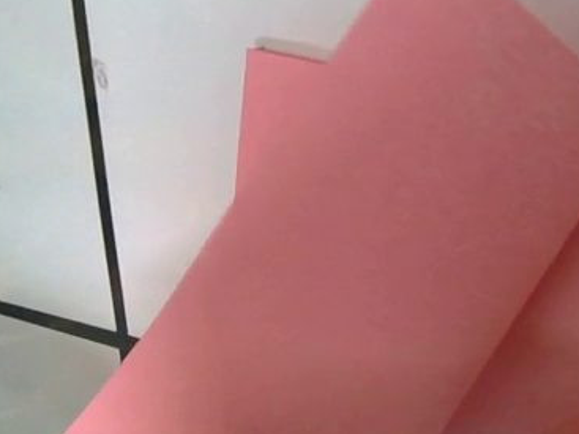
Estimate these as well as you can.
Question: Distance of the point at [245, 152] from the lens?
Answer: I'd say 4.2 inches.

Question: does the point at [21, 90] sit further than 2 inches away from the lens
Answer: Yes.

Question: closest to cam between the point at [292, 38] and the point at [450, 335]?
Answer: The point at [450, 335] is closer.

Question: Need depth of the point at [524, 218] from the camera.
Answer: Close to 2.7 inches.

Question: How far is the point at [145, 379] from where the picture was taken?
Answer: Roughly 3.6 inches from the viewpoint.

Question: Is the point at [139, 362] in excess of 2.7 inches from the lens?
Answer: Yes.

